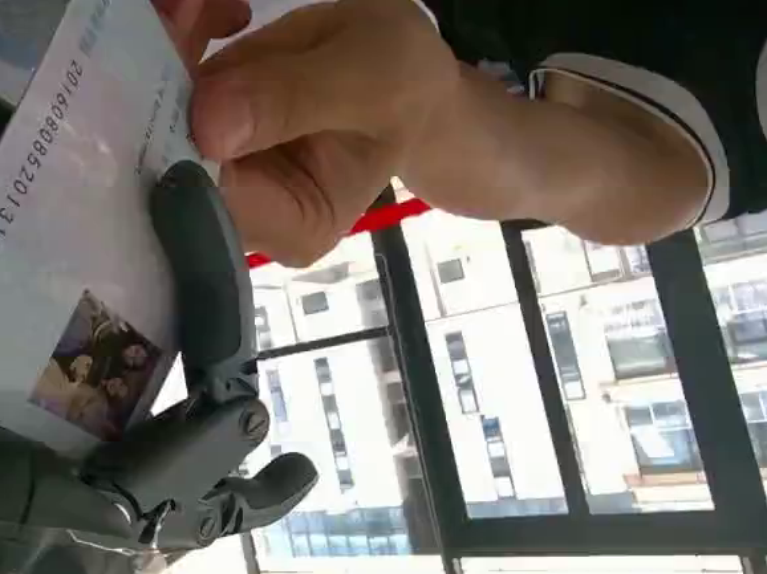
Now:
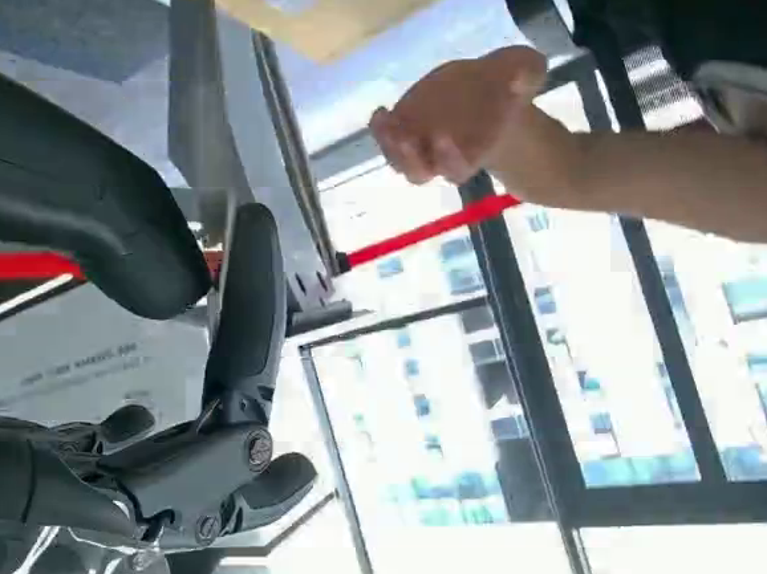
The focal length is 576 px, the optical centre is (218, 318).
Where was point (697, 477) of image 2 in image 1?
[565, 510]
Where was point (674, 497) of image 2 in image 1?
[545, 530]
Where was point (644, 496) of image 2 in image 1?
[517, 527]
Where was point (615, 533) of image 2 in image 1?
[492, 563]
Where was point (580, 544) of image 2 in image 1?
[460, 572]
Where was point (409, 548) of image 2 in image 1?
out of view
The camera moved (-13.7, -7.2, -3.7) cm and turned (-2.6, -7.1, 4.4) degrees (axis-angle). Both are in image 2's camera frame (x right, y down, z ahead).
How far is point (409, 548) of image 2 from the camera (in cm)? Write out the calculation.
Same point in image 1: out of view, so can't triangulate
Estimated depth ≈ 397.4 cm
